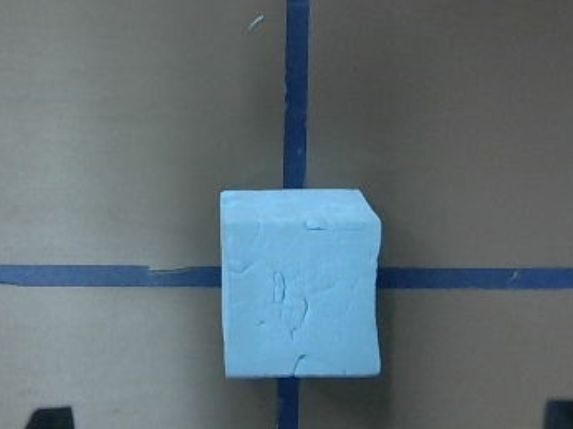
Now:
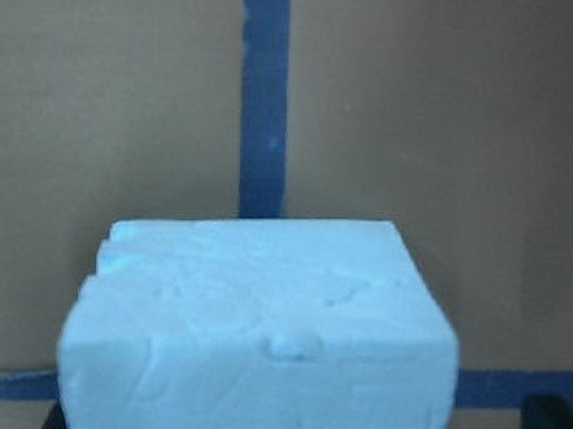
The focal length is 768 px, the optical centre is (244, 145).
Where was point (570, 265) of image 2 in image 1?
[448, 212]
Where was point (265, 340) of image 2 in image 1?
[304, 222]
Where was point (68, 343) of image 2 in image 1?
[225, 223]
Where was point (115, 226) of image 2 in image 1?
[222, 193]
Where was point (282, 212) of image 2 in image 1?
[305, 184]
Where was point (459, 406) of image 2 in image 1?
[396, 287]
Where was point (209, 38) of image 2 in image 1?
[269, 101]
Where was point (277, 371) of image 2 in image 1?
[309, 235]
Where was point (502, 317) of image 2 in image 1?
[416, 239]
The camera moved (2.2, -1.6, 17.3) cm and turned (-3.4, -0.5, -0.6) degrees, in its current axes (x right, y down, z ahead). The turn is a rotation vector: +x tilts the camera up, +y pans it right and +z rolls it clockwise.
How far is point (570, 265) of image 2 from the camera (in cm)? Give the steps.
Same point in image 1: (448, 212)
Lens distortion: small
Corrected for the turn = (448, 212) rotated by (3.4, 0.5, 0.6) degrees = (454, 169)
Shift in x = 454 - 570 = -116 px
Pixels from centre = 454 - 244 = 210 px
Depth = (focal length * move right - pixels from centre * move ahead) / shift = (768 * 2.2 - 210 * 17.3) / (-116) = (1689.6 - 3633) / (-116) = -1943.4 / (-116) = 16.8 cm
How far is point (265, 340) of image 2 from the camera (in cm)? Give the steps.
Same point in image 1: (304, 222)
Lens distortion: small
Corrected for the turn = (304, 222) rotated by (3.4, 0.5, 0.6) degrees = (310, 177)
Shift in y = 177 - 340 = -163 px
Pixels from centre = 177 - 145 = 32 px
Depth = (focal length * move down - pixels from centre * move ahead) / shift = (768 * (-1.6) - 32 * 17.3) / (-163) = (-1228.8 - 553.6) / (-163) = -1782.4 / (-163) = 10.9 cm
